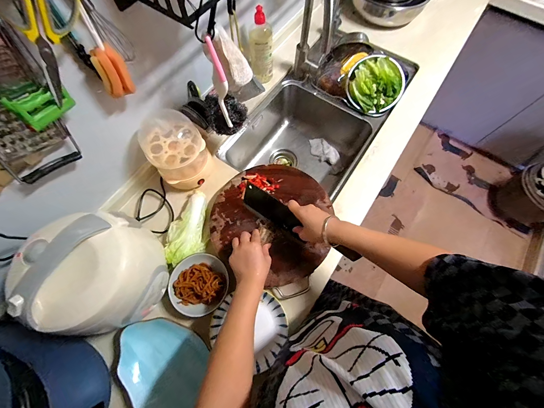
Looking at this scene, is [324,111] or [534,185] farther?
[534,185]

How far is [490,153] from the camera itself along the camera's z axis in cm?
162.8

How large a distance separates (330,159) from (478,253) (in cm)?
119.2

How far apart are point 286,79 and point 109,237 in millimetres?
769

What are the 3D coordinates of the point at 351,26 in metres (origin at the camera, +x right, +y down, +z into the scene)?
(0.333, -0.747, 0.991)

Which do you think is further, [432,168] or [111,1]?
[432,168]

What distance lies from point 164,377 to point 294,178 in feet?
1.848

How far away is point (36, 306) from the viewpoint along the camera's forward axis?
1.232 ft

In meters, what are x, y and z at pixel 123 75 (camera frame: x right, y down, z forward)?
(-0.274, -0.237, 0.435)

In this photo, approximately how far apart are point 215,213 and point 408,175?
4.761 ft

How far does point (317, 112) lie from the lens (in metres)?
0.900

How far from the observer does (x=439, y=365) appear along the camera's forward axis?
24.2cm

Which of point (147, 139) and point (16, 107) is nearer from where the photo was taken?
point (16, 107)

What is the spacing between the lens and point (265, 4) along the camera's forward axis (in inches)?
28.89

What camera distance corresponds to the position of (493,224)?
146.6 cm

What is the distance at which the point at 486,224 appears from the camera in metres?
1.475

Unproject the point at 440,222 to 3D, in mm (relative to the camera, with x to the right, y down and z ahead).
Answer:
(1064, 120, 1487)

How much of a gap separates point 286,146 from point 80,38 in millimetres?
700

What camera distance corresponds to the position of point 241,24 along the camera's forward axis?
2.290 feet

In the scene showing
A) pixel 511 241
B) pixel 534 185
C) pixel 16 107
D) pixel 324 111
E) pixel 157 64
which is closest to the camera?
pixel 16 107

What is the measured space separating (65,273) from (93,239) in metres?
0.064

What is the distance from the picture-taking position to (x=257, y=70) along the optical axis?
79.0 cm

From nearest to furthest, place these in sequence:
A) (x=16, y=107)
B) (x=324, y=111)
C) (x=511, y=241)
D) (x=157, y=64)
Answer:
1. (x=16, y=107)
2. (x=157, y=64)
3. (x=324, y=111)
4. (x=511, y=241)
